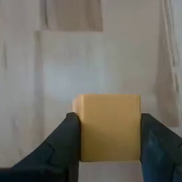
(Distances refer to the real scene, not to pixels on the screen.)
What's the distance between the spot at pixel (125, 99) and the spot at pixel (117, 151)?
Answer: 0.023 m
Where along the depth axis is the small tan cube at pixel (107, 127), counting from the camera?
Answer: 0.095 m
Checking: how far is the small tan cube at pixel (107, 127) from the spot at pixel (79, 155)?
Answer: 0.016 m
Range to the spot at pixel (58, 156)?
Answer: 0.067 m
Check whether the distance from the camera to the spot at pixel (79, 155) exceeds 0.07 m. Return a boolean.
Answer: true
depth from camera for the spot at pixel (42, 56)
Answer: 0.128 m
